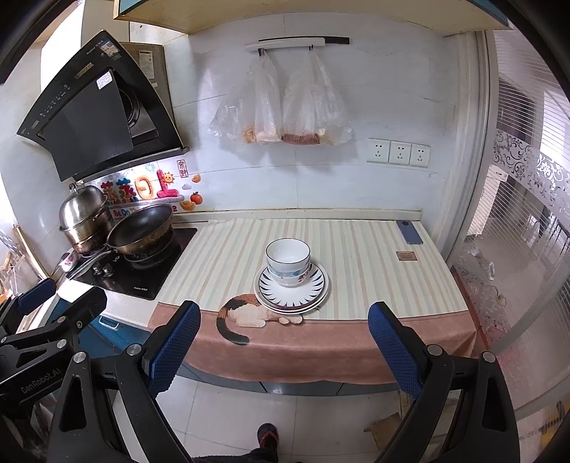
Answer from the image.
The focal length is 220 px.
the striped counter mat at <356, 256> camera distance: 70.4 centimetres
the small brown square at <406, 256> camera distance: 68.2 centimetres
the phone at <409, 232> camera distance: 78.1 centimetres
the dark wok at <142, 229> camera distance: 78.2 centimetres
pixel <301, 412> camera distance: 88.3 centimetres
